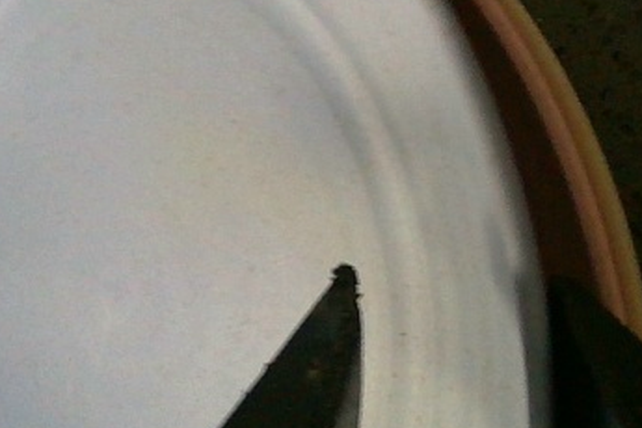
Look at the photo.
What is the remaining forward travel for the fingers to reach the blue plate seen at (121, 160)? roughly 6.8 centimetres
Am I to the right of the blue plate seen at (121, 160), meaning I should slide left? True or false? true
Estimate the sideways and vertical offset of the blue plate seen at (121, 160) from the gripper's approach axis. left by 6.8 centimetres, down by 2.1 centimetres
